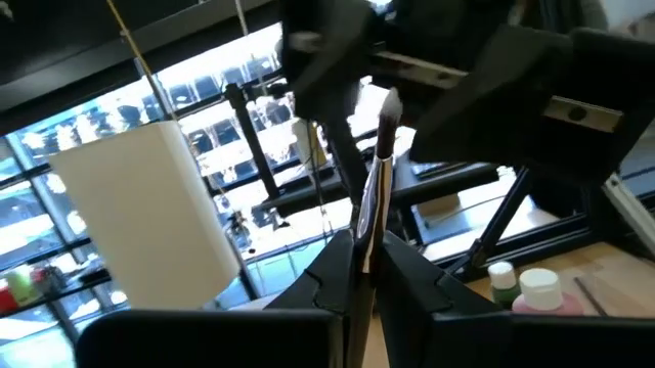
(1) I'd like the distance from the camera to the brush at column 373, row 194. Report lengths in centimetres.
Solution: Approximately 8.7 centimetres.
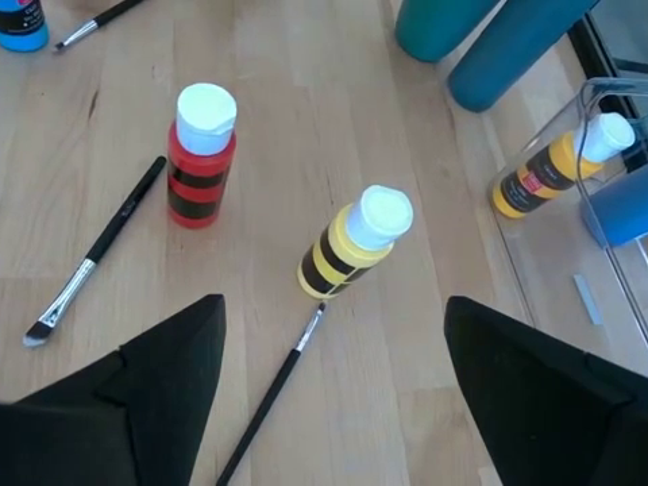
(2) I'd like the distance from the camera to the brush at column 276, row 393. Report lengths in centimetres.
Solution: Approximately 25.0 centimetres.
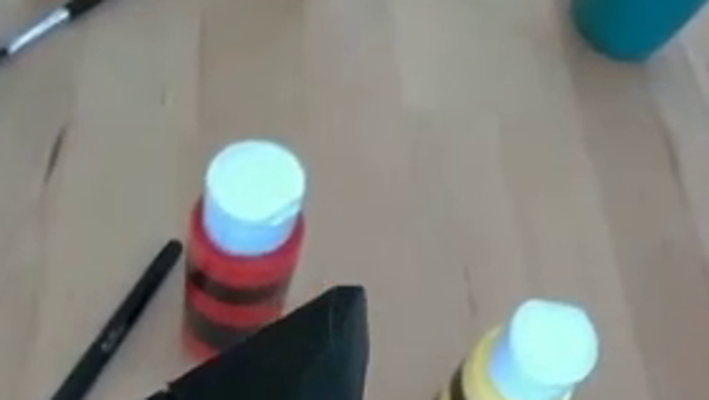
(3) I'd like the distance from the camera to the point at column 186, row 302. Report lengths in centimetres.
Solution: Approximately 29.3 centimetres.
